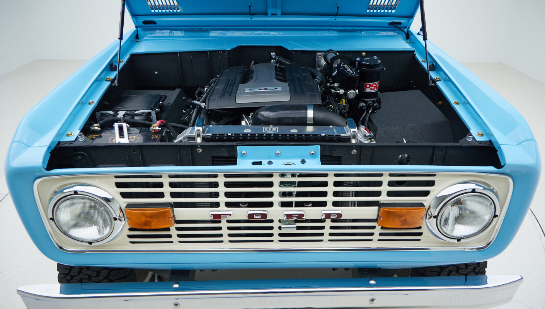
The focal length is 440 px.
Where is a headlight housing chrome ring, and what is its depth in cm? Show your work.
Pixel: (86, 214)
Opposite edges: (49, 204), (122, 225)
Span in the image = sqrt((122 - 49)^2 + (225 - 204)^2) = 76 px
True span ≈ 22.7 cm
Distance from the camera = focal length * true span / span in the image = 440 * 22.7 / 76 = 131.4 cm
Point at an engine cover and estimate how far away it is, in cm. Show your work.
Pixel: (263, 87)
Opposite edges: (212, 90), (314, 84)
Span in the image = sqrt((314 - 212)^2 + (90 - 84)^2) = 102 px
True span ≈ 41.5 cm
Distance from the camera = focal length * true span / span in the image = 440 * 41.5 / 102 = 179.0 cm
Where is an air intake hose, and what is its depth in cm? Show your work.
Pixel: (296, 116)
Opposite edges: (252, 115), (345, 119)
Span in the image = sqrt((345 - 252)^2 + (119 - 115)^2) = 93 px
True span ≈ 32.6 cm
Distance from the camera = focal length * true span / span in the image = 440 * 32.6 / 93 = 154.2 cm
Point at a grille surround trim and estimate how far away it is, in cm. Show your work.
Pixel: (272, 249)
Opposite edges: (46, 226), (498, 226)
Span in the image = 498 - 46 = 452 px
True span ≈ 139.0 cm
Distance from the camera = focal length * true span / span in the image = 440 * 139.0 / 452 = 135.3 cm
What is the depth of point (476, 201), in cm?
131.0
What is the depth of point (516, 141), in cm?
134.0
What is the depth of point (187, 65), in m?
2.21
